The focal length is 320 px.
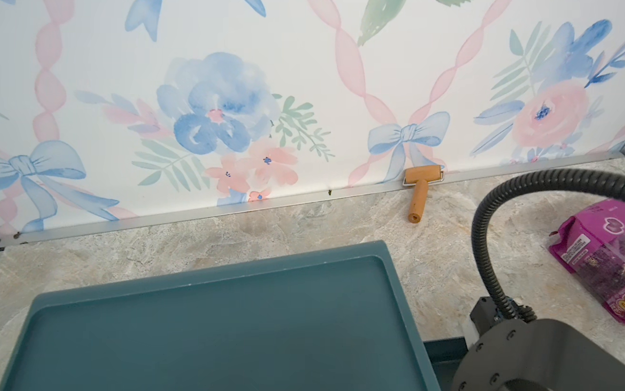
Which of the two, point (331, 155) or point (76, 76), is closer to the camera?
point (76, 76)

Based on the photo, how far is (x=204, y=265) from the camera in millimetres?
456

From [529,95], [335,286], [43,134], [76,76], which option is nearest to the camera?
[335,286]

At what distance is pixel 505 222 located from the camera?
1.635ft

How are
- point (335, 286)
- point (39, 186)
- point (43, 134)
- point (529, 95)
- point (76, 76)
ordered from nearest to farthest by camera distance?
point (335, 286), point (76, 76), point (43, 134), point (39, 186), point (529, 95)

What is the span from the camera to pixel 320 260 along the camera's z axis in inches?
7.40

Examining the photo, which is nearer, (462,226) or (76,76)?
(76,76)

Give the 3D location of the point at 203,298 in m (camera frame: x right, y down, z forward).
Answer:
(-0.060, 0.054, 0.176)

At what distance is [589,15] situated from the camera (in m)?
0.475

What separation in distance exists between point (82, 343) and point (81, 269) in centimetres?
36.1

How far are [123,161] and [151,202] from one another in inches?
2.97

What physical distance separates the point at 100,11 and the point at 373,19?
0.312 m

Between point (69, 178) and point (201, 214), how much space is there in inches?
7.19

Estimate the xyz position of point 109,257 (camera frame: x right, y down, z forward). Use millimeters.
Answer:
(-290, 85, 471)

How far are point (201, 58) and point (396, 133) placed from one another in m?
0.307

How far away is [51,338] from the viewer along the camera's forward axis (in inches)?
6.48

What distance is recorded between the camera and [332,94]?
48.3cm

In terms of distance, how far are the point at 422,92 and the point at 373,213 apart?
189 mm

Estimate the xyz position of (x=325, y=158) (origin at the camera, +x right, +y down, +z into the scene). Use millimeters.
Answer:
(22, -54, 546)

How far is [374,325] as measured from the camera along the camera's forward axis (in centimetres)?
16.2

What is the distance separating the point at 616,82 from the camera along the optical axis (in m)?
0.550

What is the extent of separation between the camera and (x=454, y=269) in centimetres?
44.2

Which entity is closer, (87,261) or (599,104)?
(87,261)
